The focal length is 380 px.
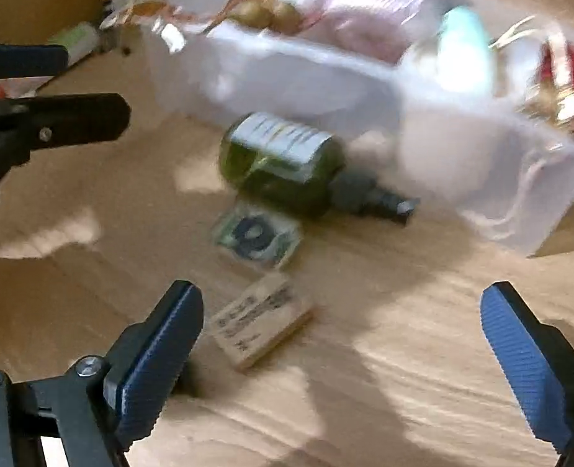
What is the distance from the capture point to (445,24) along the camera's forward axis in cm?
16.0

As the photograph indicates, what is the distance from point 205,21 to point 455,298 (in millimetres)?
187

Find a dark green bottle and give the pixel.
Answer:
[296, 166]

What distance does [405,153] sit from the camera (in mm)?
166

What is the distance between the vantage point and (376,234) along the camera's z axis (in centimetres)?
18.4

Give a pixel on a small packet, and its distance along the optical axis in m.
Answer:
[256, 236], 0.172 m

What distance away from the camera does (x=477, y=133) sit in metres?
0.13

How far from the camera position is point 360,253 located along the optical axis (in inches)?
6.98

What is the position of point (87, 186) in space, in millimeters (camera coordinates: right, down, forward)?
(-127, -26, 219)

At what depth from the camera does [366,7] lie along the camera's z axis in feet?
0.52

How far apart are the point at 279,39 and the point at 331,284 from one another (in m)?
0.11

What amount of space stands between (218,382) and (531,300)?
0.466 feet

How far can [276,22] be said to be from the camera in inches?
6.57

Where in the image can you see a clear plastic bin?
(322, 84)

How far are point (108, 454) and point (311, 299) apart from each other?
0.390 feet

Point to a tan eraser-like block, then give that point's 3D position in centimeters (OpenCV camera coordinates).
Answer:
(260,325), at (-1.1, 3.6, 14.7)

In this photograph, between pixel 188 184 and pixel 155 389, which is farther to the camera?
pixel 188 184

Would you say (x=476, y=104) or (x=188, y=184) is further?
(x=188, y=184)

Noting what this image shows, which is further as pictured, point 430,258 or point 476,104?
point 430,258

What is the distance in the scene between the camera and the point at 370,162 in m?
0.18

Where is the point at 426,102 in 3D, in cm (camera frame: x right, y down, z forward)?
(5.4, -5.1, 13.8)
